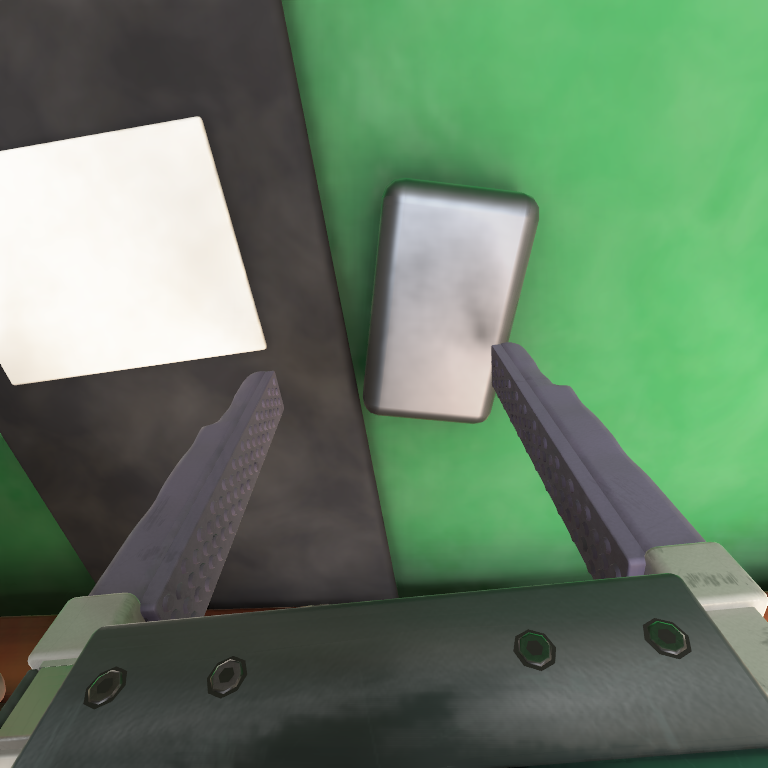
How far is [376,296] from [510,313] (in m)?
0.054

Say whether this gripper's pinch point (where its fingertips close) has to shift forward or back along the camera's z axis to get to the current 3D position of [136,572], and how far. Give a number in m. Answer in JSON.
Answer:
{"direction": "back", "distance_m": 0.085}

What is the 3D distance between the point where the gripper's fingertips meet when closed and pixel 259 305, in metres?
0.065

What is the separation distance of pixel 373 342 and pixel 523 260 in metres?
0.067

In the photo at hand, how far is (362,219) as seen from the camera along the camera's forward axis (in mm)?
189

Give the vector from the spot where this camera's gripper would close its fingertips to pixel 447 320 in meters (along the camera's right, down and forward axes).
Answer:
(0.025, -0.023, 0.010)

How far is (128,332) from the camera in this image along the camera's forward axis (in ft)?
0.626

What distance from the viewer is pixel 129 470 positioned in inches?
8.95

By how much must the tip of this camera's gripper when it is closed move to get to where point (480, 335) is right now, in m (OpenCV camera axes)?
(0.039, -0.017, 0.013)

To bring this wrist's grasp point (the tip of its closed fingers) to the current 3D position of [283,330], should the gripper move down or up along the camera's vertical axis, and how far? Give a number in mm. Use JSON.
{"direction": "up", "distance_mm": 21}

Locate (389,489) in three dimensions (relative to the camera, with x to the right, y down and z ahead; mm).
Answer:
(3, 61, 254)

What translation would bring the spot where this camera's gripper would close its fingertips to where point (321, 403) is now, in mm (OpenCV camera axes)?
(-30, 12, 42)

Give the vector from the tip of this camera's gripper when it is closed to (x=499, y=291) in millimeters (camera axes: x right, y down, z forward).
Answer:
(45, -34, 5)

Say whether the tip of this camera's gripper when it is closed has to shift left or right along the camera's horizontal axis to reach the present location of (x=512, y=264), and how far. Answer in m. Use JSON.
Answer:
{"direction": "right", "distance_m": 0.049}

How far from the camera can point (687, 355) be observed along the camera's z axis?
218 millimetres

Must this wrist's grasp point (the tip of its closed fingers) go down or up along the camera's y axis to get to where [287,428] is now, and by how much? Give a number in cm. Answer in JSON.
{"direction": "down", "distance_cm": 2.4}

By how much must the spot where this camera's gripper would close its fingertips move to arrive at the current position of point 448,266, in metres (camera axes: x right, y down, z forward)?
(0.024, -0.042, 0.000)

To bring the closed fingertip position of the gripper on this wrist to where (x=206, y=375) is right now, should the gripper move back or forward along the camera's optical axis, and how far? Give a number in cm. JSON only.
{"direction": "forward", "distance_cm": 3.5}

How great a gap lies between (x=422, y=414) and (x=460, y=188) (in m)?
0.093

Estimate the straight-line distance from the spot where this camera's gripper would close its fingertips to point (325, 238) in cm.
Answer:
6.2
